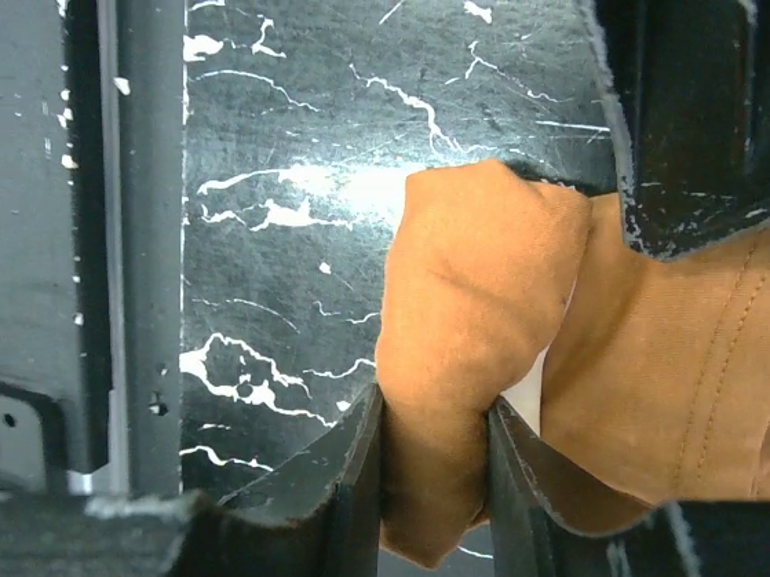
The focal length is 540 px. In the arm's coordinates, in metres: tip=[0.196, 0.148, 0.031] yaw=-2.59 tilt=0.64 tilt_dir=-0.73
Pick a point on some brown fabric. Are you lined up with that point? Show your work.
Brown fabric: pixel (694, 368)
Going straight down, the gripper lands at: (438, 406)
Error right in the image ≈ 0.066 m
Error up in the image ≈ 0.015 m
Image right, in the arm's axes = (cos(yaw), sin(yaw)) = (cos(-2.59), sin(-2.59)) = (-0.852, -0.524)
Image up, in the arm's axes = (-sin(yaw), cos(yaw)) = (0.524, -0.852)
Move = error right × image right + error up × image up = 0.066 × (-0.852, -0.524) + 0.015 × (0.524, -0.852) = (-0.048, -0.047) m
Goal = tip + move = (0.196, 0.148) + (-0.048, -0.047) = (0.148, 0.101) m
Length of the move = √((-0.048)² + (-0.047)²) = 0.067 m
Lined up (within 0.02 m)? 0.067 ≥ 0.02, so no
